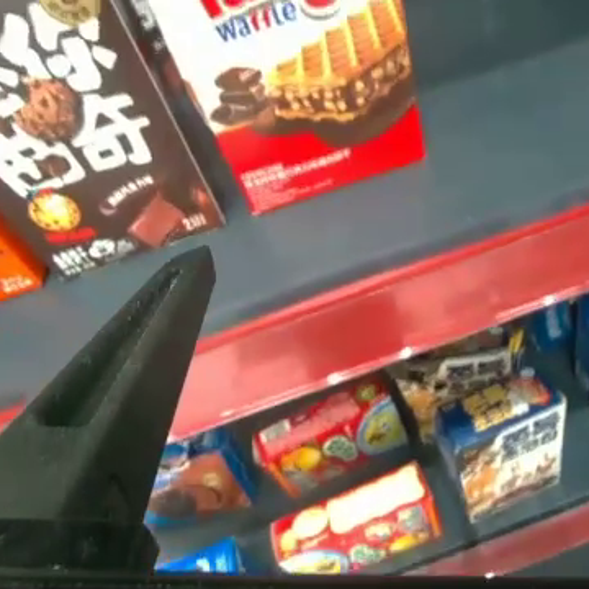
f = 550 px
Q1. Need the farther of the cookie box near (x=319, y=442) and the red-and-white box near (x=293, y=66) from the camera.
A1. the cookie box

Q2. Measure how far the cookie box near (x=319, y=442) and the red-and-white box near (x=293, y=66) are from each other. (in cm) Roughly is fine.
A2. 41 cm

Q3. How long is the cookie box near (x=319, y=442) in actual size, in cm? Roughly is fine.
A3. 14 cm

